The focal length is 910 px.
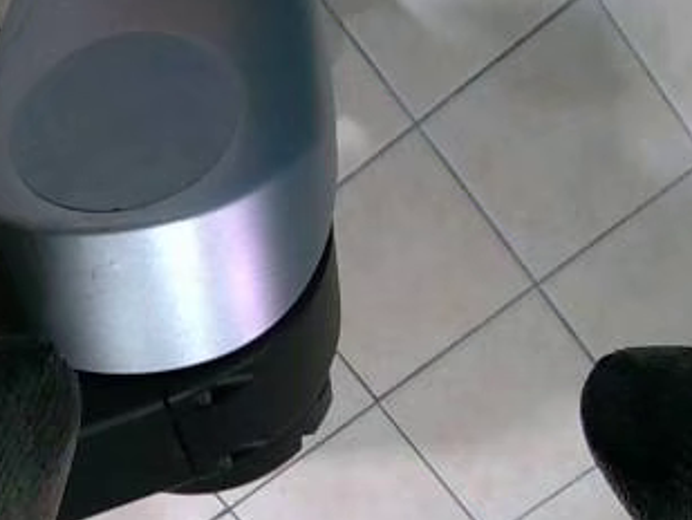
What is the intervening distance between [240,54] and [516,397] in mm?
657

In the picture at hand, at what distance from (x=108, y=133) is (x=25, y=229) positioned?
0.93 inches

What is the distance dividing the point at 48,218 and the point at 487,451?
2.260 feet

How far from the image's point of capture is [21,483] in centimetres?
8.3

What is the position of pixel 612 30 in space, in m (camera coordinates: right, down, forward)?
(0.207, -0.178, 0.729)

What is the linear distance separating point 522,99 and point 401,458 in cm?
32.2

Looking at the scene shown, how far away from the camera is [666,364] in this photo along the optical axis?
0.09 meters

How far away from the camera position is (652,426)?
3.58 inches

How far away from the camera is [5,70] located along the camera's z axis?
0.18 m

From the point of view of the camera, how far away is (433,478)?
806 millimetres

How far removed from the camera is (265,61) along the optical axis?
6.95 inches

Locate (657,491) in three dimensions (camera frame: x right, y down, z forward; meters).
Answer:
(0.031, 0.023, 0.091)

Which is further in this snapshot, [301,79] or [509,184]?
[509,184]

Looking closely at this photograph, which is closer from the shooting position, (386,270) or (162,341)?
(162,341)

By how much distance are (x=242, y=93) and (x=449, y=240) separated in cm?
59.2

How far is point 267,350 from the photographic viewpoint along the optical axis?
0.18 metres

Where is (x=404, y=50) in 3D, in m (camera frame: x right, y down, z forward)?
(0.044, -0.161, 0.714)

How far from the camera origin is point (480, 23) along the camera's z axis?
71.6 centimetres

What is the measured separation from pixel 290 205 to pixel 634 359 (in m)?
0.09

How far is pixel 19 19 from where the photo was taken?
0.644 ft
